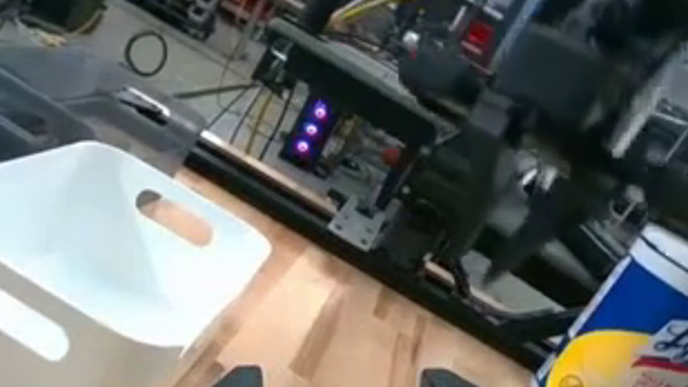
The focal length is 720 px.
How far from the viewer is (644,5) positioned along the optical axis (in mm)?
357

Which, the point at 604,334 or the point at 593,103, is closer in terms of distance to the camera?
the point at 593,103

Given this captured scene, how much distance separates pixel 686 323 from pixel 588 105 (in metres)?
0.308

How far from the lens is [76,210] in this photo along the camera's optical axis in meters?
0.447

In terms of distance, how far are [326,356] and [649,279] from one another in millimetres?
281

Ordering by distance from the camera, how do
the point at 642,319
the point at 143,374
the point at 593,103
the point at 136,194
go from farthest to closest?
the point at 642,319
the point at 136,194
the point at 593,103
the point at 143,374

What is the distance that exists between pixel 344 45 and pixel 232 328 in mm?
794

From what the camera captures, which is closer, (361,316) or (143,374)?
(143,374)

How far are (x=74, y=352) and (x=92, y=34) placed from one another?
3.728 metres

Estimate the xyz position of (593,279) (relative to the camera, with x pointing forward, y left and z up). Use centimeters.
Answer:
(102.8, -34.4, -12.2)

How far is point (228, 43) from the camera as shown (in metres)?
4.412

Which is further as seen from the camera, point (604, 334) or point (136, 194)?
point (604, 334)

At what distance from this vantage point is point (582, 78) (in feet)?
1.248

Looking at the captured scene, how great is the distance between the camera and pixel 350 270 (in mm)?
732

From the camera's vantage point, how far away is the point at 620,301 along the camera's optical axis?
0.630m

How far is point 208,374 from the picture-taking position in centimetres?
43.2

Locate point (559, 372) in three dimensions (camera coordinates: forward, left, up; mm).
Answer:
(651, -192, -162)

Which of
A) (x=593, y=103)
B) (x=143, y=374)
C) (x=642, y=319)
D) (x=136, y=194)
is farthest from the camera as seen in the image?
(x=642, y=319)

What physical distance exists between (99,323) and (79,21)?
12.037 feet

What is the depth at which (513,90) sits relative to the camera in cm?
40.2

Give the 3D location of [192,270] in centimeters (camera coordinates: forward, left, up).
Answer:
(45.7, 9.8, -5.0)

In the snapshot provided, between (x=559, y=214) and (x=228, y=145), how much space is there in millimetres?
492

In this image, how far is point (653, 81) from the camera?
0.378 meters
